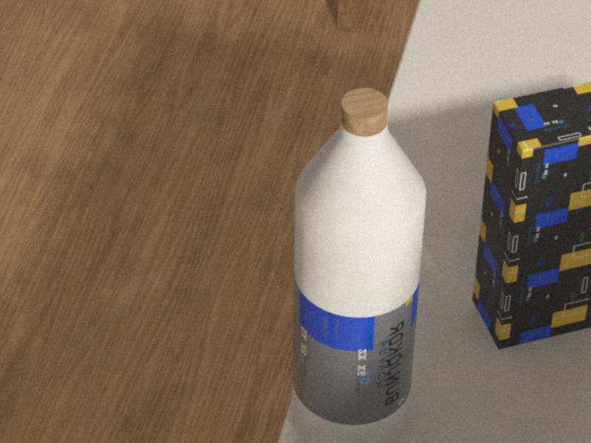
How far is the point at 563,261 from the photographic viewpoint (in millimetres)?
1501

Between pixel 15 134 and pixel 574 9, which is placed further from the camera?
pixel 15 134

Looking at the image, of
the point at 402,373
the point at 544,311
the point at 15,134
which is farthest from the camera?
the point at 15,134

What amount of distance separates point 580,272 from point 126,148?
1.64 meters

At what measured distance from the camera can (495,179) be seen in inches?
57.98

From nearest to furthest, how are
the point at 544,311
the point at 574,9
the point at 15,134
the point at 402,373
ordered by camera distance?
the point at 402,373 → the point at 544,311 → the point at 574,9 → the point at 15,134

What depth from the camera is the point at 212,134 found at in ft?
10.20

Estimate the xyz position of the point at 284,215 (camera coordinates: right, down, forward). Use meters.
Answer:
(-0.016, -0.008, 2.982)

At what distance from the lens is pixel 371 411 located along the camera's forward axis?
1.44m

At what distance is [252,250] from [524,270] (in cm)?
145.4

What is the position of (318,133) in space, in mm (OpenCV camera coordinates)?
(36, -138, 3114)

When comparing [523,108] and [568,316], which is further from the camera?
[568,316]

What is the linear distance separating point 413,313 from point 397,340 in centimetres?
2.2

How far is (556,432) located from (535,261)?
0.13 meters

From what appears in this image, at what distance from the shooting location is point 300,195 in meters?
1.33

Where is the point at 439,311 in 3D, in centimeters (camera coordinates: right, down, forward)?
(11.4, 7.2, 158.0)

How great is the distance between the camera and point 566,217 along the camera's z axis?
4.815 feet

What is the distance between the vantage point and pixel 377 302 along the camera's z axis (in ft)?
4.45

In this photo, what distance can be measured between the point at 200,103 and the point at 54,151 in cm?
24.9

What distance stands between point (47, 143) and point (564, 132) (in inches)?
69.66

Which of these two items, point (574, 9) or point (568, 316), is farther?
point (574, 9)

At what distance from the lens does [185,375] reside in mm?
2756

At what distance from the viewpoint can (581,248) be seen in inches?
58.96
